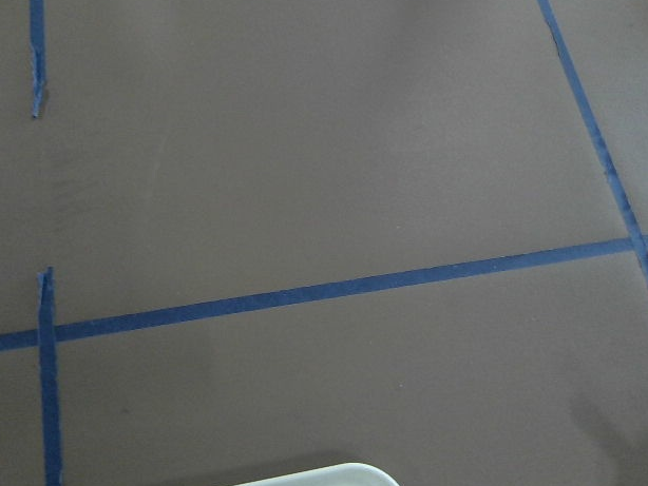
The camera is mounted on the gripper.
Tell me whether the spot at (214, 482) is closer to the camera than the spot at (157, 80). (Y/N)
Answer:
Y
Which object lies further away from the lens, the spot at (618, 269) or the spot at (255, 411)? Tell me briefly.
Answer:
I think the spot at (618, 269).
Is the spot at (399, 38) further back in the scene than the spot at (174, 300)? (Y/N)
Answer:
Y
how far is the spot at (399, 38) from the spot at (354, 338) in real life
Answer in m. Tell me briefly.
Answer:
It's about 0.236 m.
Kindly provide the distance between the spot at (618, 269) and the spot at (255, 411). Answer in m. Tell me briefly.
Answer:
They're about 0.267 m apart.
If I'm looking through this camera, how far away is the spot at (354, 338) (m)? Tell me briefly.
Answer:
Depth: 0.311 m.
